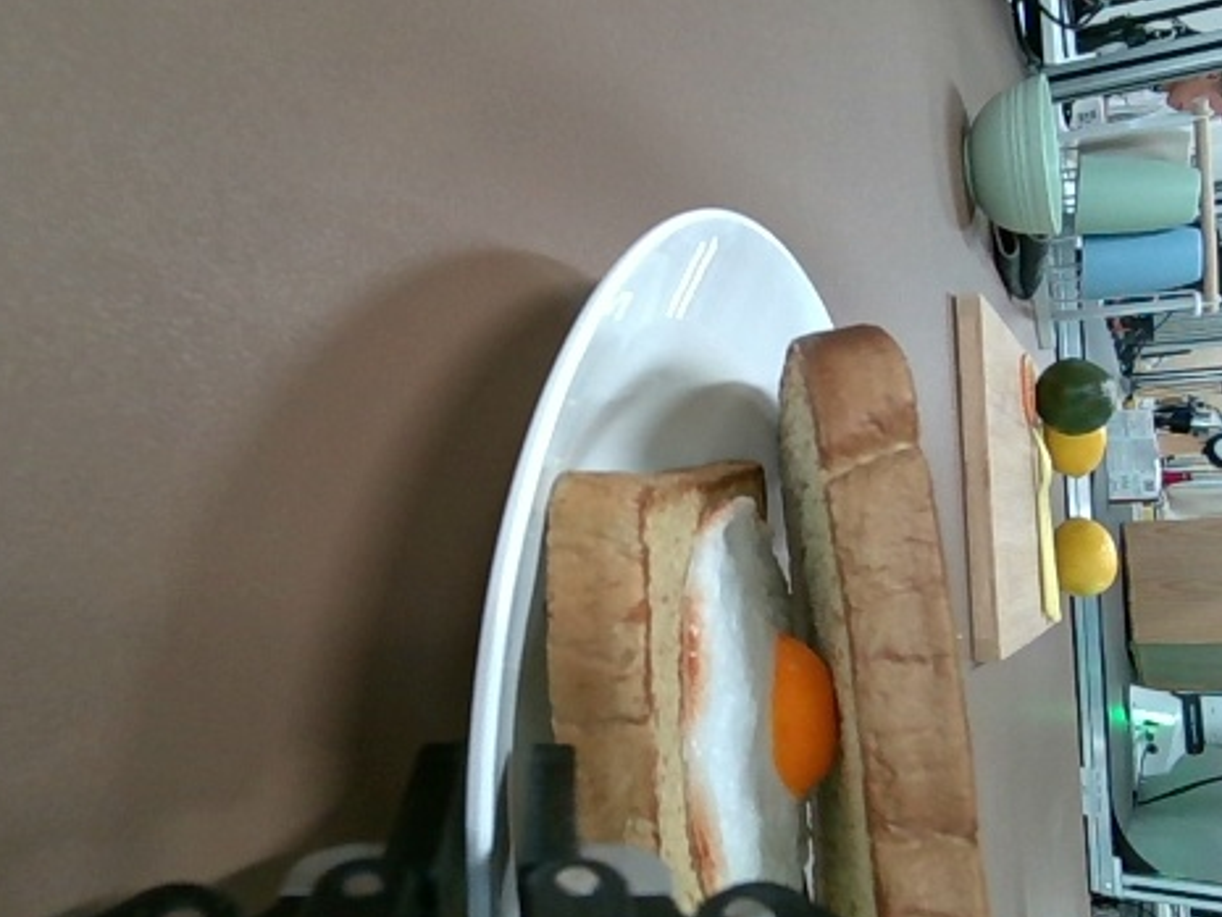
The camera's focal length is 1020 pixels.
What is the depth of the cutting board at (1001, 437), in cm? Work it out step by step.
True span ≈ 23.9 cm
Endpoints: (993, 309), (1015, 649)
Span in pixels = √((1015 - 993)² + (649 - 309)²) = 341 px
Depth = focal length × true span / span in pixels = 1020 × 23.9 / 341 = 71.5 cm
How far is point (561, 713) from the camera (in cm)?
17.0
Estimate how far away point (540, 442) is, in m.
0.150
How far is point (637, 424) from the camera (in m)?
0.228
